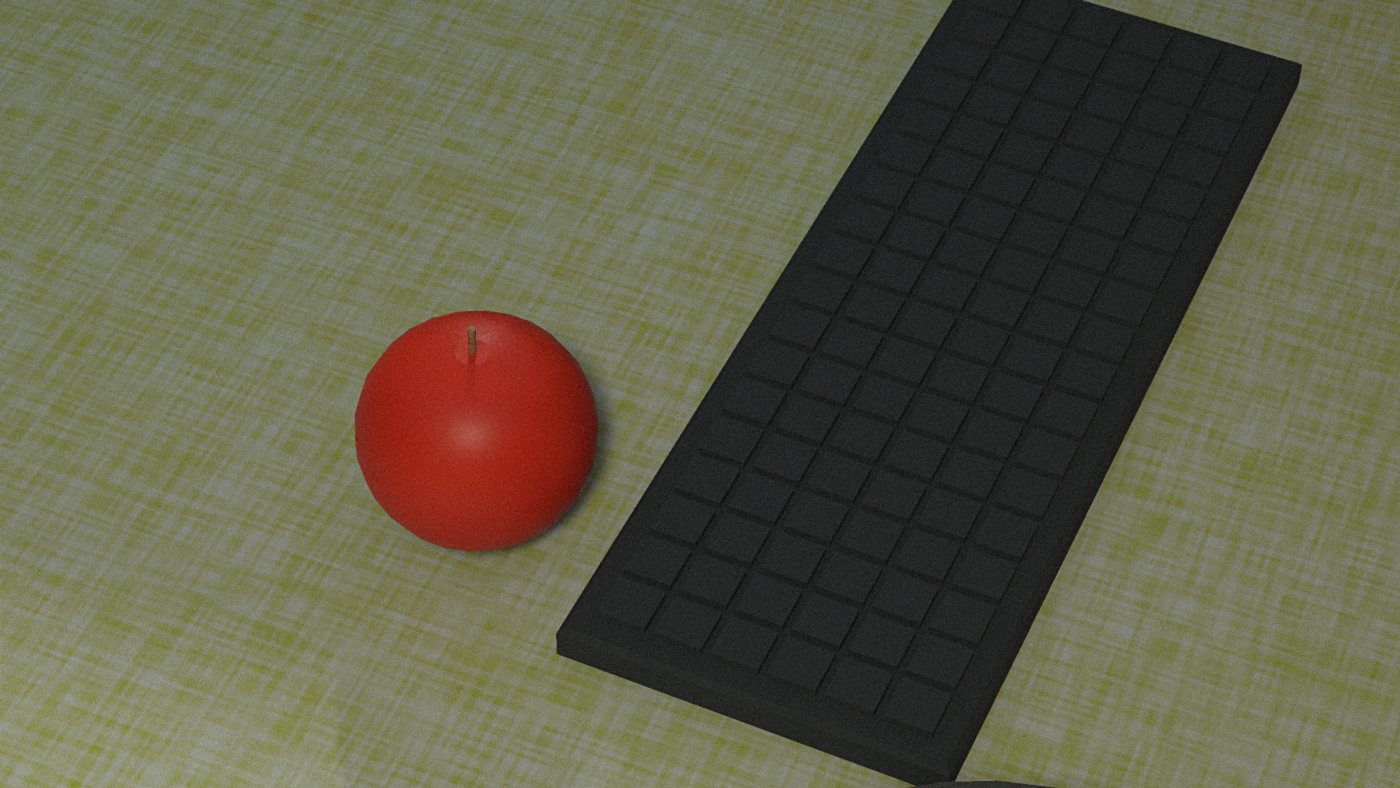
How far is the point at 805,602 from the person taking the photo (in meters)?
0.99

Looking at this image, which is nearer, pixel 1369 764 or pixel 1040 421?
pixel 1369 764

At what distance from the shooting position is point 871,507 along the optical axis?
1.02 meters

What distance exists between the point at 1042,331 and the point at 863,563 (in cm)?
12.1

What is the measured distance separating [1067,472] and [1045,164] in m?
0.15

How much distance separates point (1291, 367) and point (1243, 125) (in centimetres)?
10.8

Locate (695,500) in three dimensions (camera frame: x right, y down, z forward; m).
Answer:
(-0.001, 0.034, 1.021)

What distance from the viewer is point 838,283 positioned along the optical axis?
1086mm

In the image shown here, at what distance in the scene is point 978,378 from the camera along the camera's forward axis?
105.6cm

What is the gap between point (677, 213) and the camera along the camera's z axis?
1.13 meters

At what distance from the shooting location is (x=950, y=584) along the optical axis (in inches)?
39.32

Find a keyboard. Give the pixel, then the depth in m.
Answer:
(936, 385), 1.054 m

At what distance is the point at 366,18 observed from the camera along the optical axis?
47.44 inches

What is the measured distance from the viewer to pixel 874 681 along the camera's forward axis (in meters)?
0.97

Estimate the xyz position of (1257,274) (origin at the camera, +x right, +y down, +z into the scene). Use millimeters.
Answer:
(195, -42, 1117)

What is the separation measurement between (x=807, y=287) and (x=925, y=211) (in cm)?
5.7

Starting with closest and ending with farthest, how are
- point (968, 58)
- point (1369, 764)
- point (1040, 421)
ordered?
point (1369, 764) < point (1040, 421) < point (968, 58)

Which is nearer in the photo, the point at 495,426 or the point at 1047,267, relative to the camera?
the point at 495,426
